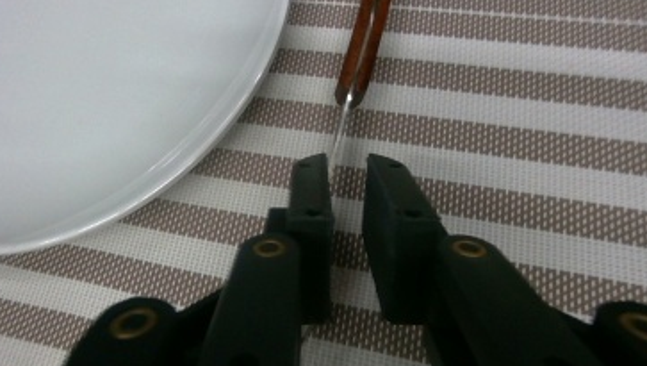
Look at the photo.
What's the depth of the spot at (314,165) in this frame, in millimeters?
About 100 mm from the camera.
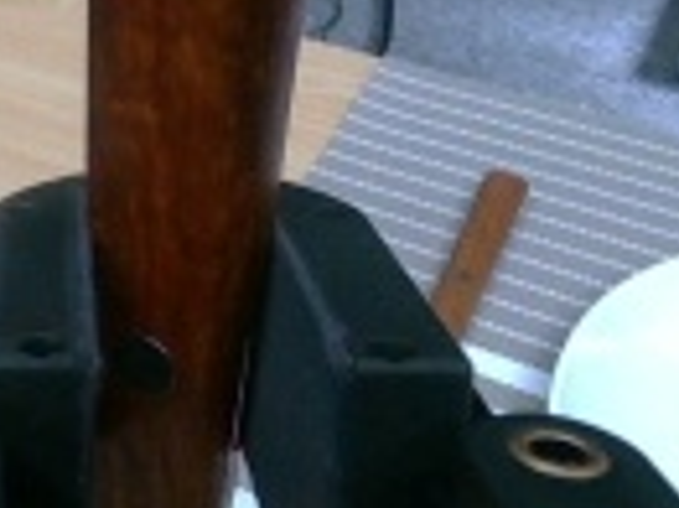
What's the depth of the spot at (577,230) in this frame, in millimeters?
About 455 mm from the camera.
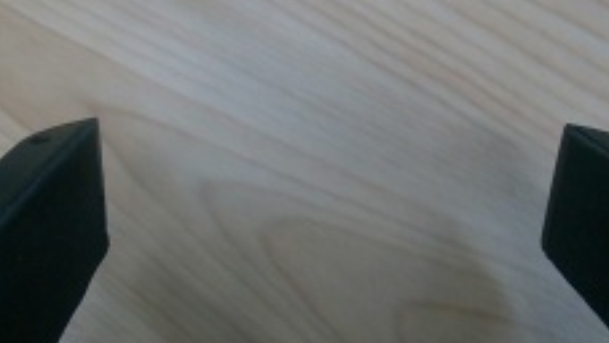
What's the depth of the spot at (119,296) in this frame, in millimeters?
About 115 mm from the camera.
